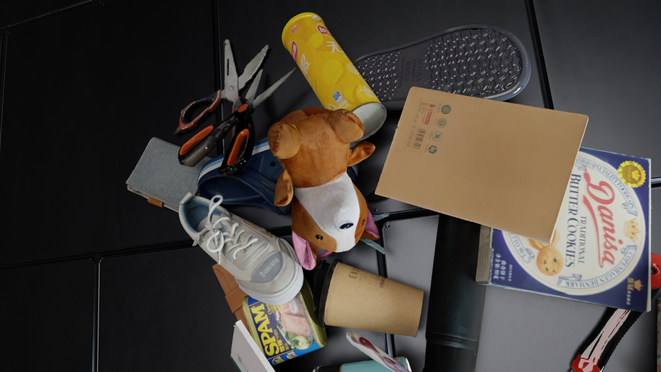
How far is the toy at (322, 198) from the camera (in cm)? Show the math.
Opposite edges: (295, 110), (312, 269)
Real span across the line of sight ≈ 19.7 cm
Span in pixels = sqrt((312 - 295)^2 + (269 - 110)^2) = 160 px
Focal length ≈ 470 px
Distance = focal length * real span / span in pixels = 470 * 19.7 / 160 = 57.9 cm
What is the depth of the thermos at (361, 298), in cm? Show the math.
Opposite edges: (312, 291), (423, 304)
Real span across the line of sight ≈ 14.7 cm
Span in pixels = sqrt((423 - 312)^2 + (304 - 291)^2) = 112 px
Distance = focal length * real span / span in pixels = 470 * 14.7 / 112 = 61.7 cm
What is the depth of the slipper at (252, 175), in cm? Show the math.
Opposite edges: (200, 171), (282, 171)
Real span across the line of sight ≈ 11.9 cm
Span in pixels = 282 - 200 = 82 px
Distance = focal length * real span / span in pixels = 470 * 11.9 / 82 = 68.2 cm
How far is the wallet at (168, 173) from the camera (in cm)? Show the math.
Opposite edges: (135, 166), (197, 191)
Real span across the line of sight ≈ 11.1 cm
Span in pixels = sqrt((197 - 135)^2 + (191 - 166)^2) = 67 px
Distance = focal length * real span / span in pixels = 470 * 11.1 / 67 = 77.9 cm
